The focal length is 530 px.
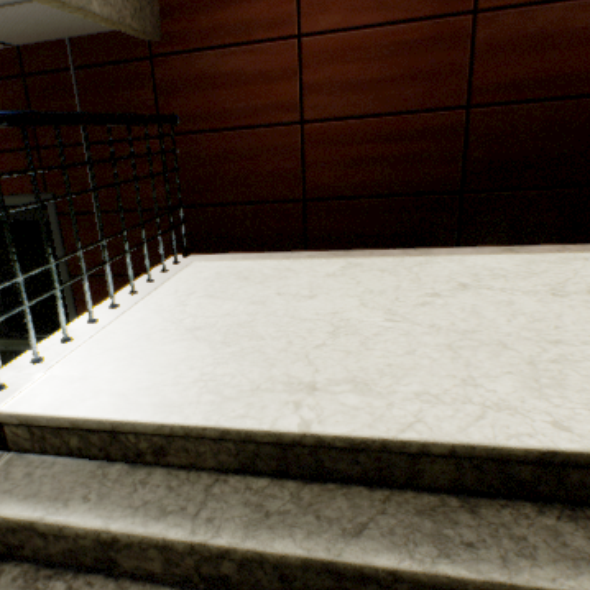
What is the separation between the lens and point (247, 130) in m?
3.65

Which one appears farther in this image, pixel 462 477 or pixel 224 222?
pixel 224 222

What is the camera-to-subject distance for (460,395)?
1719 mm

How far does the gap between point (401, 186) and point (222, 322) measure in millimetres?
1767

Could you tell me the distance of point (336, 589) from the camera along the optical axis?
4.35ft

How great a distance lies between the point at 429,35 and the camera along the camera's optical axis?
337 centimetres

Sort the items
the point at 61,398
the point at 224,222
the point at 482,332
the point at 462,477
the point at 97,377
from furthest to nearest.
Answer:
the point at 224,222 > the point at 482,332 > the point at 97,377 > the point at 61,398 > the point at 462,477

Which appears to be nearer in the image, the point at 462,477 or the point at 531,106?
the point at 462,477

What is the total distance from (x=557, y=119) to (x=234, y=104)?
1961 mm

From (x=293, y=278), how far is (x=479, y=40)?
1.74 m

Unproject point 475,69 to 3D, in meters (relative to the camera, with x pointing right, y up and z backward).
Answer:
(1.03, 1.31, -3.40)

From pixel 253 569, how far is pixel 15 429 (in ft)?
3.18

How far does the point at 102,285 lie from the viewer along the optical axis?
4127 mm

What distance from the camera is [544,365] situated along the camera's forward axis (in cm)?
191

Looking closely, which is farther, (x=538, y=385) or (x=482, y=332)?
(x=482, y=332)

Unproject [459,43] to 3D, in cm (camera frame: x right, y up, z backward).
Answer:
(92, 145, -337)

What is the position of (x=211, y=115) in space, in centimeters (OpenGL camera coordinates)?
(-60, 121, -365)

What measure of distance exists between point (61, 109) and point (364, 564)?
372 centimetres

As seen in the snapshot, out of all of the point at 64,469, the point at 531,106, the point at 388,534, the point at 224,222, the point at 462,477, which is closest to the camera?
the point at 388,534

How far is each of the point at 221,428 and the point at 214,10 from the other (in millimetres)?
2935

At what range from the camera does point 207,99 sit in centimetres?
362

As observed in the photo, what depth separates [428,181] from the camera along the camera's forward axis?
3606mm

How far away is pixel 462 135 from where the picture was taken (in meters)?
3.50
